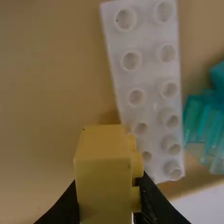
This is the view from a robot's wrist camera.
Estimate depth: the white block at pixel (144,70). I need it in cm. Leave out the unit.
8.5
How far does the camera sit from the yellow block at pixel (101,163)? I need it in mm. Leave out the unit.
63
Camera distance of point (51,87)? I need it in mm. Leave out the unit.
89
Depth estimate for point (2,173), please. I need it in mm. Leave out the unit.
98
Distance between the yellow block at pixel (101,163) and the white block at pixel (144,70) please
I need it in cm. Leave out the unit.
4.7
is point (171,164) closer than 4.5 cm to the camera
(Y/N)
N.
